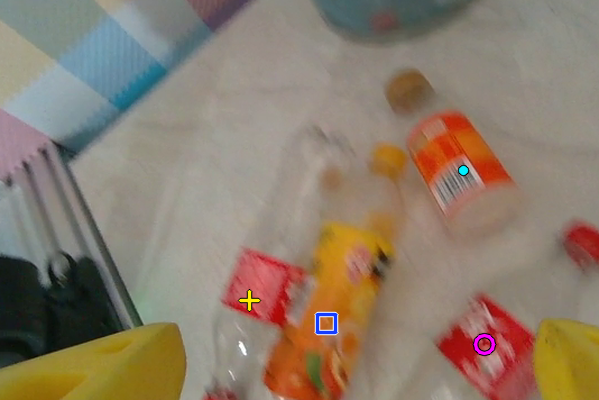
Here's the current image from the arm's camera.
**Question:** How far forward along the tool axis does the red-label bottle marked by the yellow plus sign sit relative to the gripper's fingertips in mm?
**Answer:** 184 mm

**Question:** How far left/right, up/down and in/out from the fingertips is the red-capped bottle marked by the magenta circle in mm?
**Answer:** right: 77 mm; down: 128 mm; forward: 120 mm

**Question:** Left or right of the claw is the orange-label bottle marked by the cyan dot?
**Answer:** right

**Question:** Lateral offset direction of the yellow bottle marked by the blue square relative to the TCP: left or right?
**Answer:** left

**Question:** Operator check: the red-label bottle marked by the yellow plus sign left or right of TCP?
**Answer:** left

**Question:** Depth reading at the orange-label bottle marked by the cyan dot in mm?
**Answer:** 311 mm

